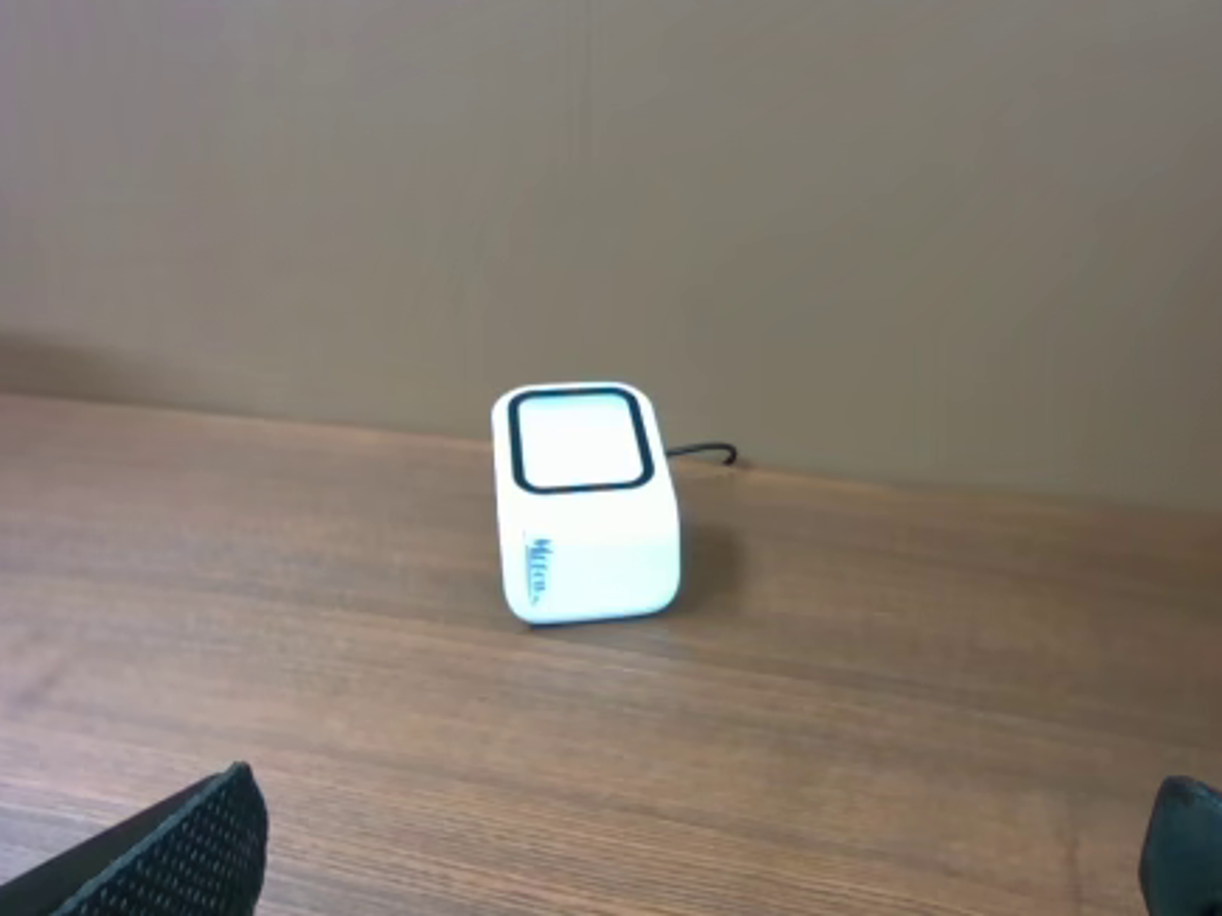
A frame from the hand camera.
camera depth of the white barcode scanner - 18.3 inches
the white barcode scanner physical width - 3.5 inches
